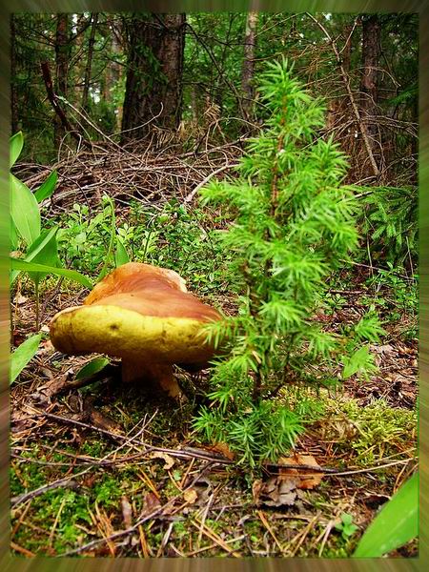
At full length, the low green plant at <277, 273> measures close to thirty-five centimetres.
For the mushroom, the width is fourteen centimetres.
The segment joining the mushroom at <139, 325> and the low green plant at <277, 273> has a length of fourteen centimetres.
